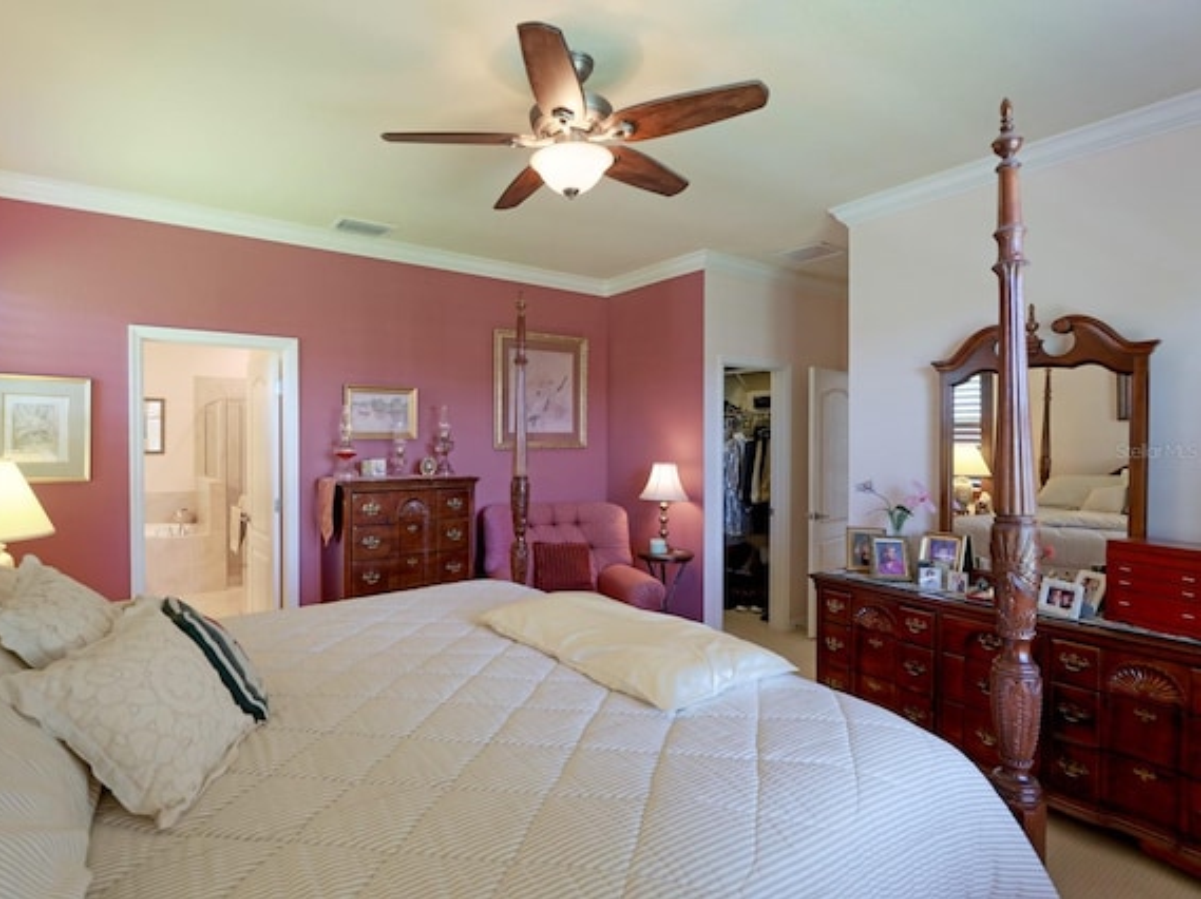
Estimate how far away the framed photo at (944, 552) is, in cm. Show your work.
Endpoints: (919, 552), (965, 552)
Actual span ≈ 20.4 cm
Span in the image = 965 − 919 = 46 px
Focal length ≈ 660 px
Depth = focal length × actual span / span in the image = 660 × 20.4 / 46 = 292.7 cm
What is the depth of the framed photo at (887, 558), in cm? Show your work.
Endpoints: (890, 536), (890, 580)
Actual span ≈ 20.0 cm
Span in the image = 580 − 536 = 44 px
Depth = focal length × actual span / span in the image = 660 × 20.0 / 44 = 300.0 cm
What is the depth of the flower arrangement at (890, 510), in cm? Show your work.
Endpoints: (854, 492), (929, 492)
Actual span ≈ 35.4 cm
Span in the image = 929 − 854 = 75 px
Depth = focal length × actual span / span in the image = 660 × 35.4 / 75 = 311.5 cm
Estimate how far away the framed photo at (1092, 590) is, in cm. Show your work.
Endpoints: (1085, 569), (1092, 617)
Actual span ≈ 17.7 cm
Span in the image = √((1092 − 1085)² + (617 − 569)²) = 49 px
Depth = focal length × actual span / span in the image = 660 × 17.7 / 49 = 238.4 cm
